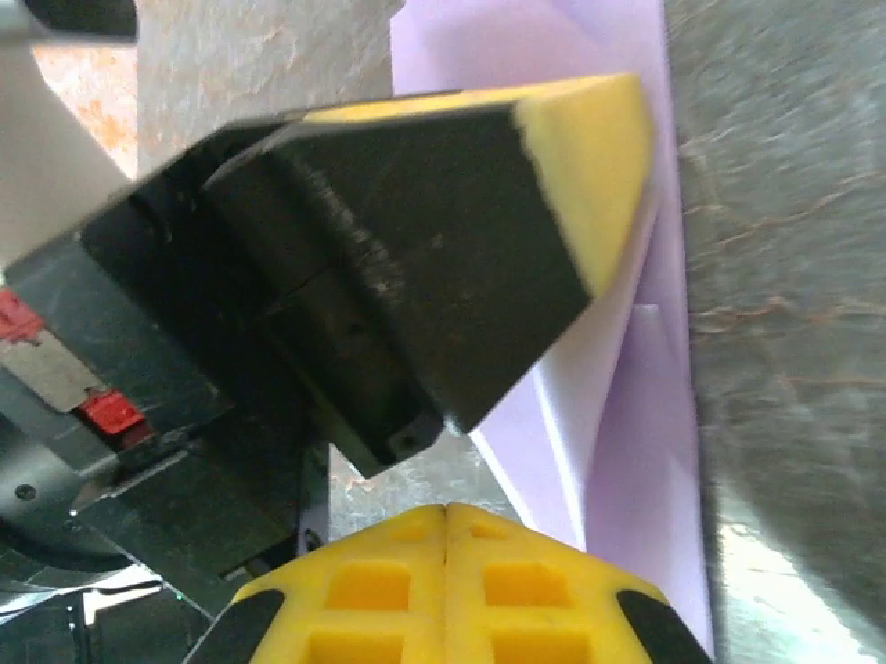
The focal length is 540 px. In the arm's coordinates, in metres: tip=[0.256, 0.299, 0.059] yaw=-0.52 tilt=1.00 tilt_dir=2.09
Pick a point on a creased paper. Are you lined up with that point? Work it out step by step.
Creased paper: at (640, 372)
Where the gripper would land if it went straight down: (450, 530)
Offset right in the picture ~ 0.008 m
Offset up in the picture ~ 0.025 m
Picture right, in the arm's axes = (cos(yaw), sin(yaw)) = (cos(-0.52), sin(-0.52)) = (0.868, -0.497)
Picture up, in the arm's axes = (-sin(yaw), cos(yaw)) = (0.497, 0.868)
Move = offset right * picture right + offset up * picture up = 0.008 * (0.868, -0.497) + 0.025 * (0.497, 0.868) = (0.019, 0.018) m
Goal = tip + move = (0.256, 0.299) + (0.019, 0.018) = (0.275, 0.317) m
Length of the move = sqrt(0.019**2 + 0.018**2) = 0.026 m
Lined up (within 0.02 m)? 0.026 >= 0.02, so no
